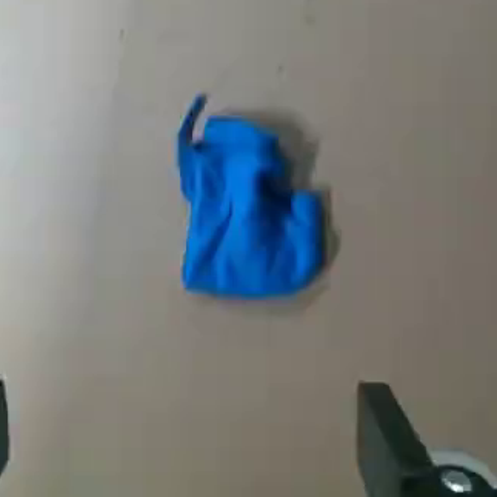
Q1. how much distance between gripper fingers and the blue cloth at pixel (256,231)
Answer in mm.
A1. 316 mm.

